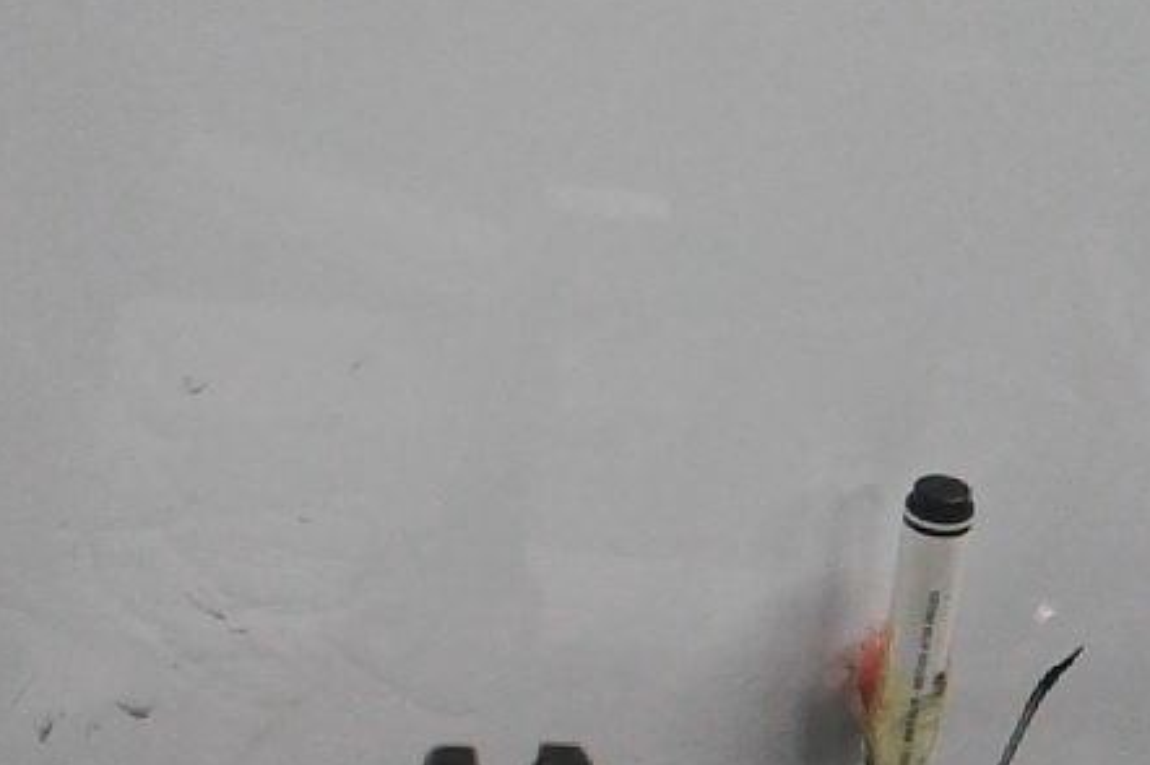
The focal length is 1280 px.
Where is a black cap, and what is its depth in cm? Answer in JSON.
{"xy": [940, 500], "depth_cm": 30.2}
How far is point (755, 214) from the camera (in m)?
0.267
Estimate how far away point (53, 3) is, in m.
0.204
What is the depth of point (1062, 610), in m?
0.362
